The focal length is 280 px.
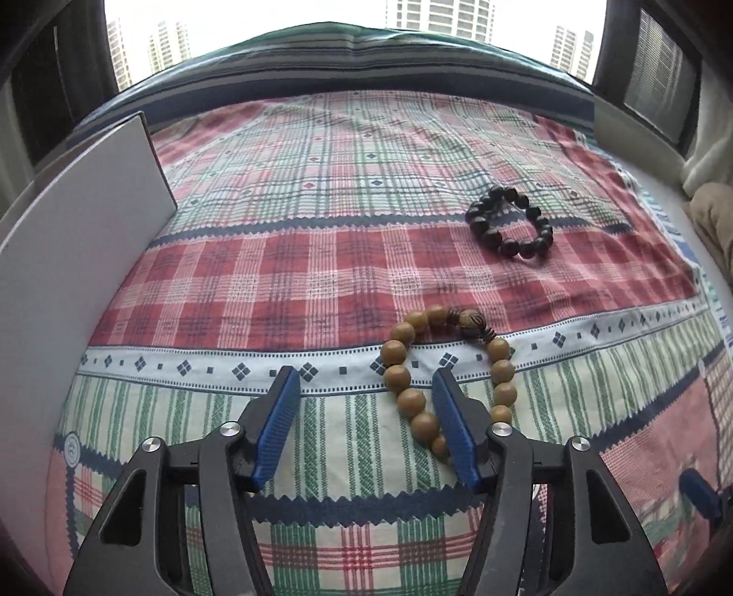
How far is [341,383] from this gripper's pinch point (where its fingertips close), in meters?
0.015

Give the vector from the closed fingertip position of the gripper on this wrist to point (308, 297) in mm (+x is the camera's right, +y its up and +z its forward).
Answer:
(-29, 38, 16)

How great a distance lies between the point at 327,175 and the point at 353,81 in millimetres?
275

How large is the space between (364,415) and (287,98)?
1.425ft

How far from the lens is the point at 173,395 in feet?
0.363

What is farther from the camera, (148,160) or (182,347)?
(148,160)

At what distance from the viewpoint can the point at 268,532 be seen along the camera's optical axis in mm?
80

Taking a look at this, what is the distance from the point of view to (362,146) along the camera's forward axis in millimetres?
250

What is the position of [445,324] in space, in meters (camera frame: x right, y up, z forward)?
(0.040, -0.010, 0.134)

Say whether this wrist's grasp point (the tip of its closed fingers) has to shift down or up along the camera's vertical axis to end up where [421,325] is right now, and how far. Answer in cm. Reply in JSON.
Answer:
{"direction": "up", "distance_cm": 2.5}

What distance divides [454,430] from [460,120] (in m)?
0.391

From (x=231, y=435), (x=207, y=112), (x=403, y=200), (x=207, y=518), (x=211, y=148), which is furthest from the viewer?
(x=207, y=112)

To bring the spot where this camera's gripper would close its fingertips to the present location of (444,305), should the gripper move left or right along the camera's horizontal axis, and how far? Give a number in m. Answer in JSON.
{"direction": "right", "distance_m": 0.042}

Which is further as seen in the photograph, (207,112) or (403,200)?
(207,112)

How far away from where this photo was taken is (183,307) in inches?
5.52

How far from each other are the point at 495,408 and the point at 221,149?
14.14 inches

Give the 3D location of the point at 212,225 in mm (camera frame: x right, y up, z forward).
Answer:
(-112, 58, 181)

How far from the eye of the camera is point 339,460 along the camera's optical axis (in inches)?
3.92

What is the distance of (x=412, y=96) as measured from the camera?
1.102ft

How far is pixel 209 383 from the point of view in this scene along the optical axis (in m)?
0.116

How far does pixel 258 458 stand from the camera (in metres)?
0.067

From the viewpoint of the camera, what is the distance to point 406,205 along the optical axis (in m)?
0.193

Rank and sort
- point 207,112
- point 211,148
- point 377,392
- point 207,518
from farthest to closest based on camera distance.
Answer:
1. point 207,112
2. point 211,148
3. point 377,392
4. point 207,518

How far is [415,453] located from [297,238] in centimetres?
13.8

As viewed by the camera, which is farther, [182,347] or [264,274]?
[264,274]

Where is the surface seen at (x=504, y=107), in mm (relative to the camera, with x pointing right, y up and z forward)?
(234, 326, 344)

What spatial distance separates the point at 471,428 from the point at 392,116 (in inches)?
14.35
